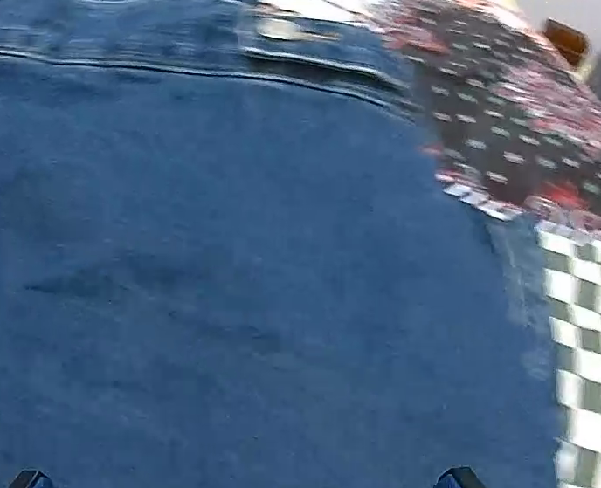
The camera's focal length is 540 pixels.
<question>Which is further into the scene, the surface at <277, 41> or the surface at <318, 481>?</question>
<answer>surface at <277, 41></answer>
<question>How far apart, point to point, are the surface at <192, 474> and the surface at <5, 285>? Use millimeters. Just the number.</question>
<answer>83</answer>
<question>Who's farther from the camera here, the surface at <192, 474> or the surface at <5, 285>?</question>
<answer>surface at <5, 285></answer>
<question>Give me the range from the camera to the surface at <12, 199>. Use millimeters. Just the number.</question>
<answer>169</answer>
